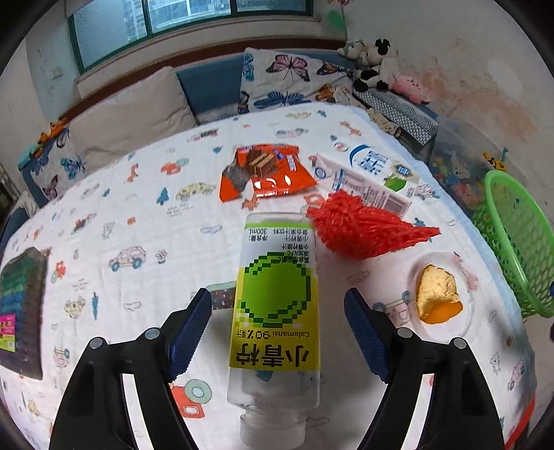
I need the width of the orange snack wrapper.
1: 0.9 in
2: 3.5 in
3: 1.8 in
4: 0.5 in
2
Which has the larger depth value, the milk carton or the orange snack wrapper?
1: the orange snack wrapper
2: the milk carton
1
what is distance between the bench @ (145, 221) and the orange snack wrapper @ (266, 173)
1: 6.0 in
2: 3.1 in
1
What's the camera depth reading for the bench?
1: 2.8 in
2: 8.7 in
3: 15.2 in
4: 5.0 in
2
